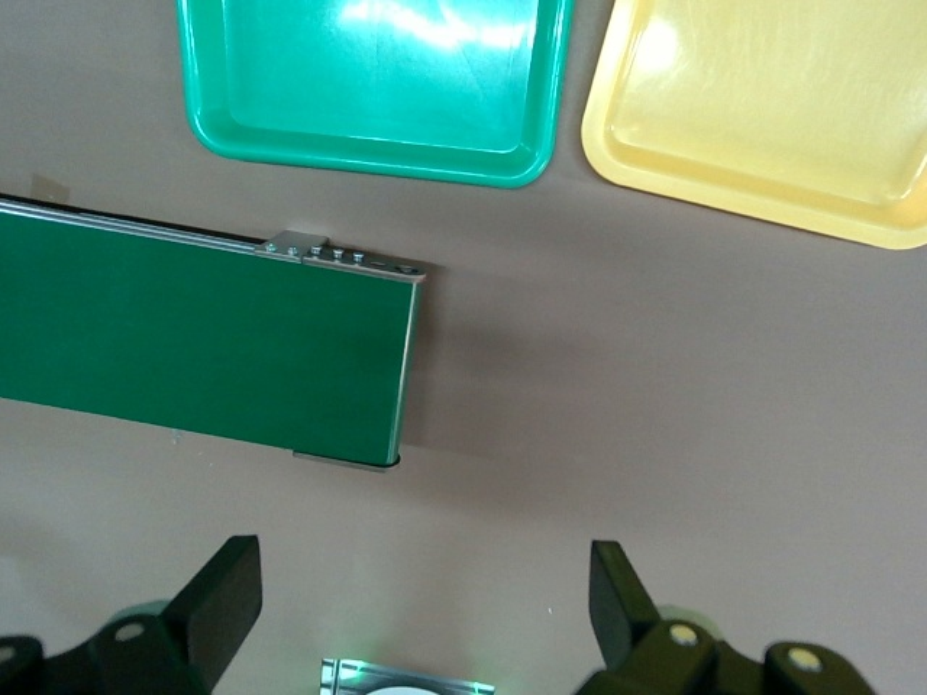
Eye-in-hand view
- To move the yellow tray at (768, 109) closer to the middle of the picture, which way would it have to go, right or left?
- left
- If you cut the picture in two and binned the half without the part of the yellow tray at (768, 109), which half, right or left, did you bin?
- left
